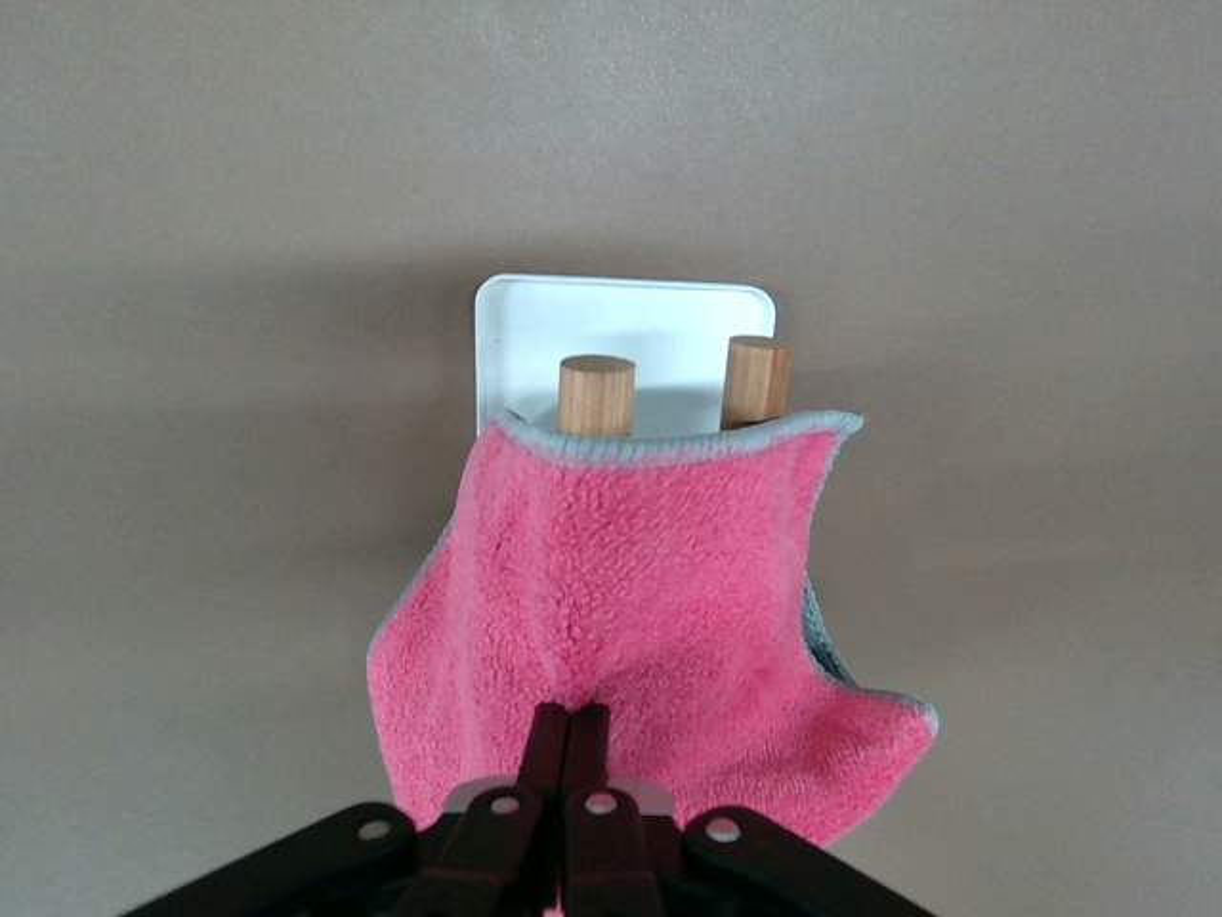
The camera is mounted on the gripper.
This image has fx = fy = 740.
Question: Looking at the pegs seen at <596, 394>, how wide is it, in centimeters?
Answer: 1.5 cm

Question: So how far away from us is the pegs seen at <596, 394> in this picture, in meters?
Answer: 0.142 m

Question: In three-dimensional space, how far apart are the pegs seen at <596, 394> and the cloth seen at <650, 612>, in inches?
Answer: 2.0 in

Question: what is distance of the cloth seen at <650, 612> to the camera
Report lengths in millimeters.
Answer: 161 mm

